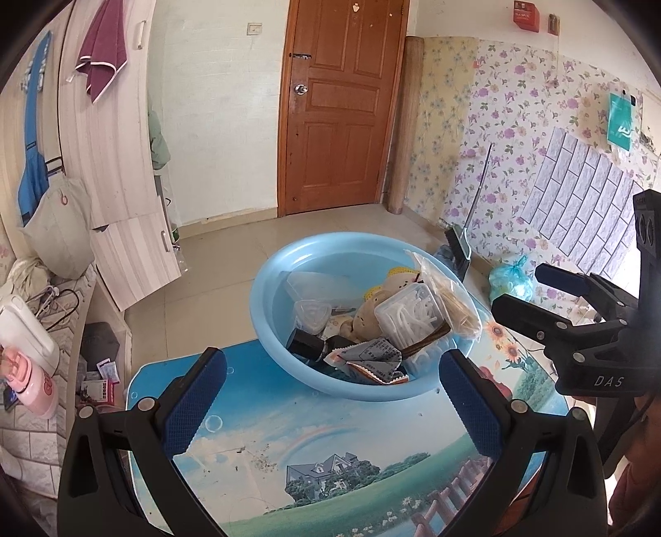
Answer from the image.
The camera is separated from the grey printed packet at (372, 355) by 20 cm.
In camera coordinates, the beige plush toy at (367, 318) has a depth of 24 cm.
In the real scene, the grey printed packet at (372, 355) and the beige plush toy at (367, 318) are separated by 5 cm, point to point.
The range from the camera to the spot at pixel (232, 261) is 130 cm.
